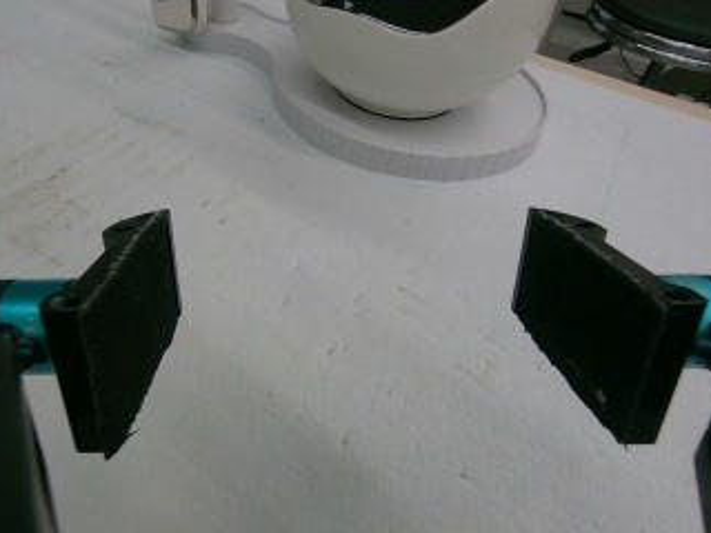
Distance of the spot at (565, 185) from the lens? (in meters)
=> approximately 0.28 meters
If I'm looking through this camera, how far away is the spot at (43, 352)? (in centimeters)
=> approximately 7 centimeters
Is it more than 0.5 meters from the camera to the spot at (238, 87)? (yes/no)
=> no
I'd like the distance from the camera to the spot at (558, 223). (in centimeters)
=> approximately 10 centimeters
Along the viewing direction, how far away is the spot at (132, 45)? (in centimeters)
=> approximately 32 centimeters
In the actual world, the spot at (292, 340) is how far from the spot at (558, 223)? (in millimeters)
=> approximately 106 millimeters
